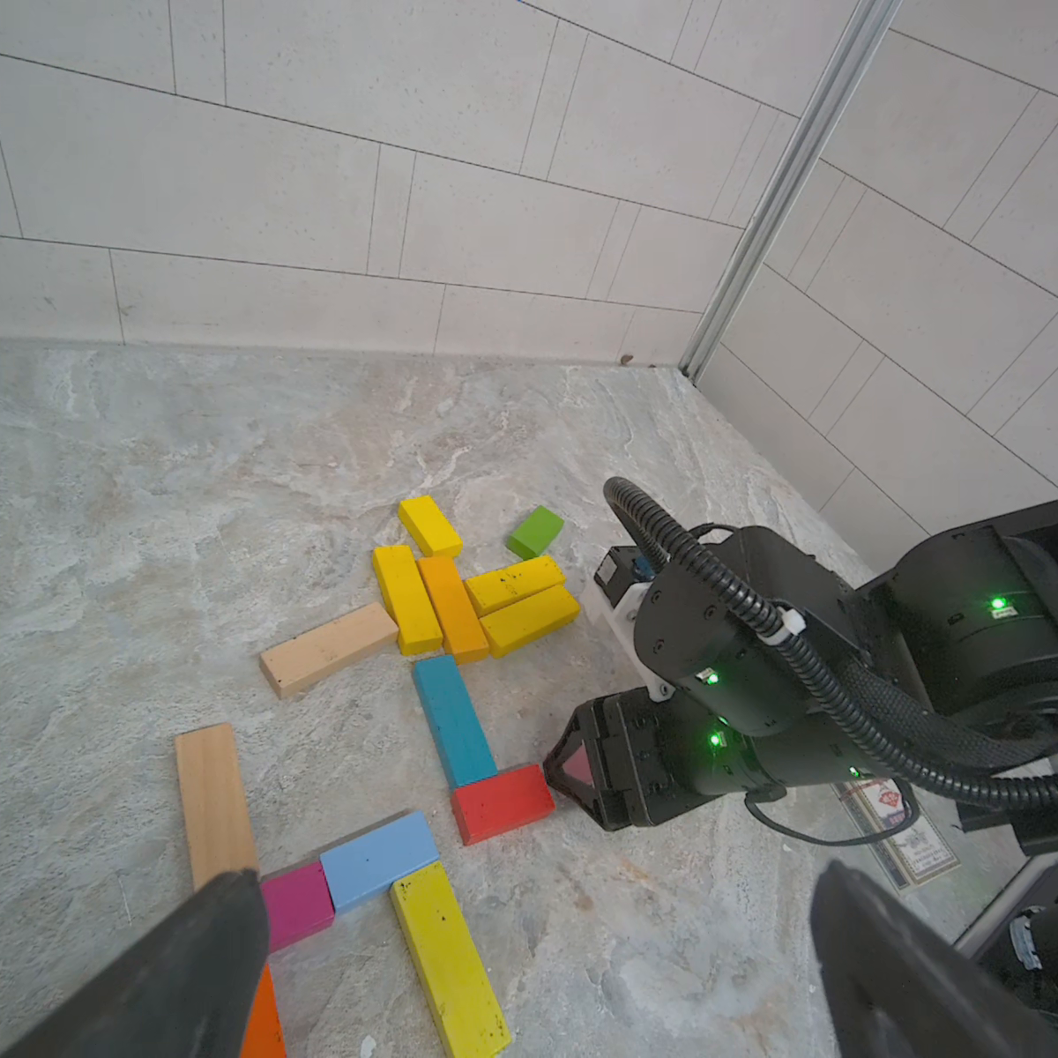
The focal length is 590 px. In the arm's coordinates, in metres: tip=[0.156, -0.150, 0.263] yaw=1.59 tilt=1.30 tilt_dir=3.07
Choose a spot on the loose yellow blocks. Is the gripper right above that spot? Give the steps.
Loose yellow blocks: pixel (406, 600)
Going straight down, the gripper lands: below the picture
Error right in the picture ≈ -0.025 m
Error up in the picture ≈ 0.268 m
Picture right, in the arm's axes = (cos(yaw), sin(yaw)) = (cos(1.59), sin(1.59)) = (-0.019, 1.000)
Picture up, in the arm's axes = (-sin(yaw), cos(yaw)) = (-1.000, -0.019)
Move = error right × picture right + error up × picture up = -0.025 × (-0.019, 1.000) + 0.268 × (-1.000, -0.019) = (-0.268, -0.030) m
New position = tip + move = (0.156, -0.150) + (-0.268, -0.030) = (-0.112, -0.180) m
Distance to move = √((-0.268)² + (-0.030)²) = 0.270 m
Lined up (within 0.02 m)? 0.270 ≥ 0.02, so no
